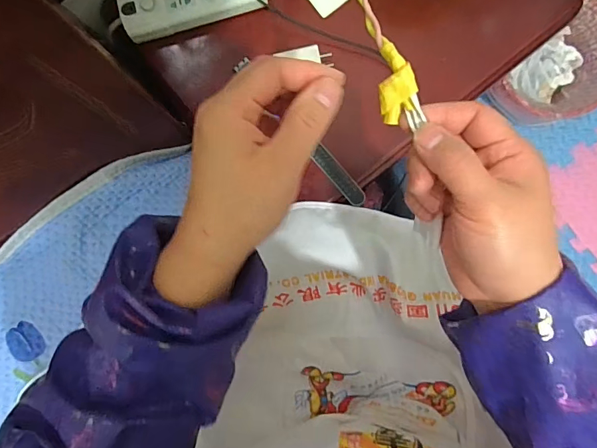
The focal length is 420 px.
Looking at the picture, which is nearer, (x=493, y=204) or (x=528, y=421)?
(x=493, y=204)

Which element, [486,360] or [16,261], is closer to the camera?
[486,360]

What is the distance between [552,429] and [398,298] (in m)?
0.245

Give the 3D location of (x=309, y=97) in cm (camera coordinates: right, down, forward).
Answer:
(0.6, -6.6, 21.4)

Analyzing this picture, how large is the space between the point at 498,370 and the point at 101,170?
40.6 cm

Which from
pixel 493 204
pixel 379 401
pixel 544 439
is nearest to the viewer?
pixel 493 204

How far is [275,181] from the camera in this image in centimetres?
21.0

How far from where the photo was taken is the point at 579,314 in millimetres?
226

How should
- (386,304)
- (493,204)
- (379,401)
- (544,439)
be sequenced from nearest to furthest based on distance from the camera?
1. (493,204)
2. (544,439)
3. (379,401)
4. (386,304)

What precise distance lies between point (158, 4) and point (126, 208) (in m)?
0.235

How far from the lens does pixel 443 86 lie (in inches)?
23.67

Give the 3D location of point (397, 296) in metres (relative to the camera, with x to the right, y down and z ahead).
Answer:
(0.110, 0.080, 0.481)

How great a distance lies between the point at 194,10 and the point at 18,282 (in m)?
0.382

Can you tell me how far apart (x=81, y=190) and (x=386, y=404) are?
39.2cm

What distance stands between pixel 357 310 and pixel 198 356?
0.275 metres

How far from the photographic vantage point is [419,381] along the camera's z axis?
47.6 cm

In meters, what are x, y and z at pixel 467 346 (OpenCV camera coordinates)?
(0.105, 0.076, 0.273)

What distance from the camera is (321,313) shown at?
1.537 ft

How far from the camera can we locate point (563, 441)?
0.237 meters

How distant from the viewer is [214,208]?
214mm

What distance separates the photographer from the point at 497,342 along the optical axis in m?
0.248

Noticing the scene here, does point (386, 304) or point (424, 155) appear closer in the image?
point (424, 155)

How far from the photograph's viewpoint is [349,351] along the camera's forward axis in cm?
46.2
